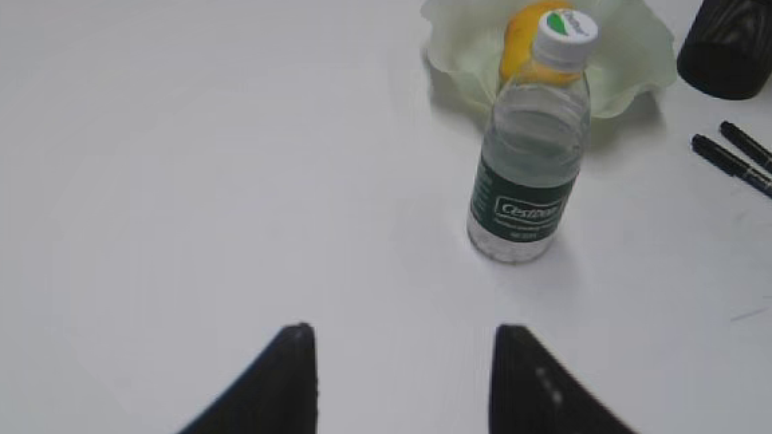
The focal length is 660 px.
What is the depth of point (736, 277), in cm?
44.7
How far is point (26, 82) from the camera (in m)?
0.536
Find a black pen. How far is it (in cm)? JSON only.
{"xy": [704, 146], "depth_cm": 52.6}
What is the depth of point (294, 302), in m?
0.409
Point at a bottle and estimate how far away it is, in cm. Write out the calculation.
Location: (538, 133)
Edges: (490, 121), (584, 149)
Size in the image = √((584 - 490)² + (149 - 121)²) = 98 px
Physical size ≈ 5.5 cm
Depth = focal length × physical size / size in the image = 660 × 5.5 / 98 = 37.0 cm
